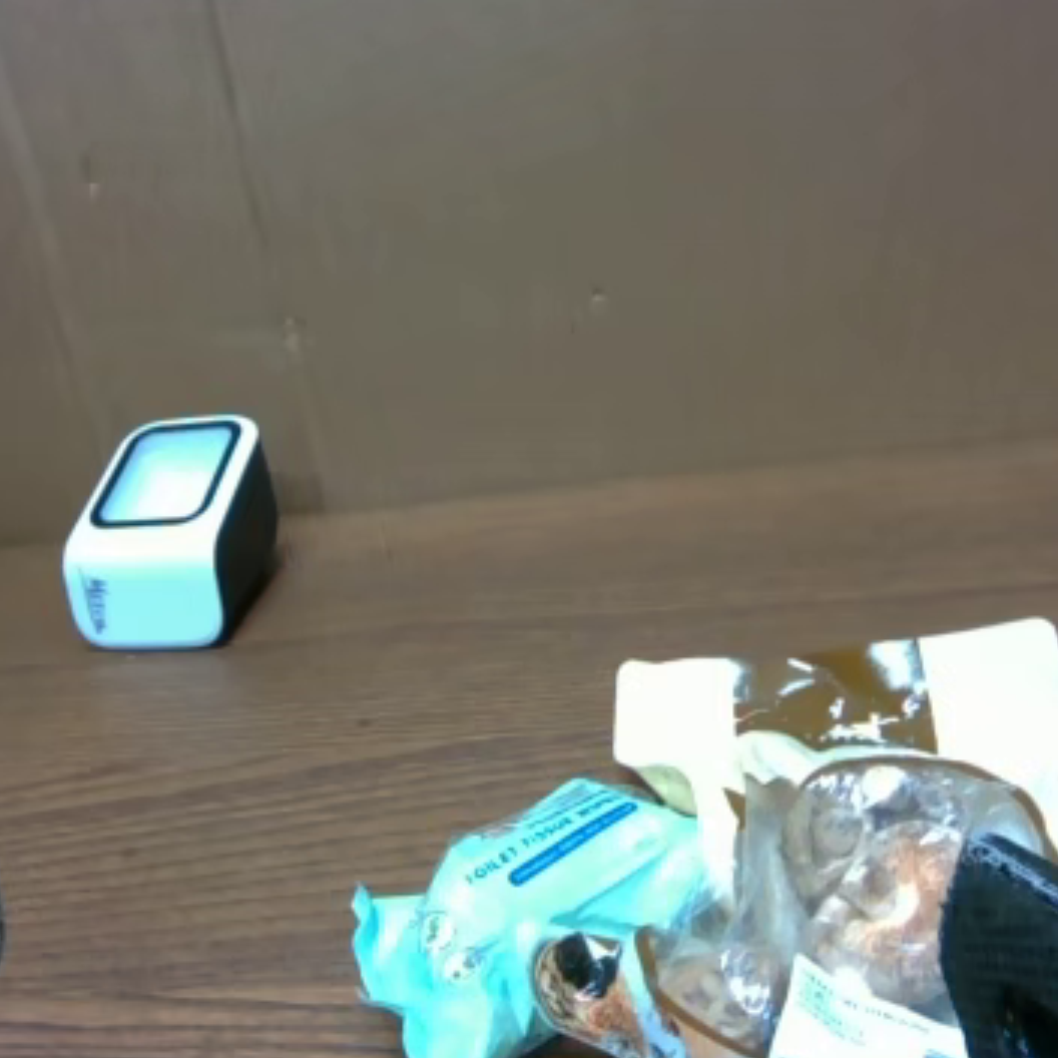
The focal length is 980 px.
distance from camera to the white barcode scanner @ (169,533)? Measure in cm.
From the lens, the white barcode scanner @ (169,533) is about 50.5 cm away.
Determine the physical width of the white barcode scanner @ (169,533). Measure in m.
Edge to edge, the white barcode scanner @ (169,533) spans 0.115 m.
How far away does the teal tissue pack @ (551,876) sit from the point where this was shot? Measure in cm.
The teal tissue pack @ (551,876) is at a depth of 28.4 cm.
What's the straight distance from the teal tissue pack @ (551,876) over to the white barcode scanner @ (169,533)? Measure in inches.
The distance separating the teal tissue pack @ (551,876) and the white barcode scanner @ (169,533) is roughly 11.8 in.
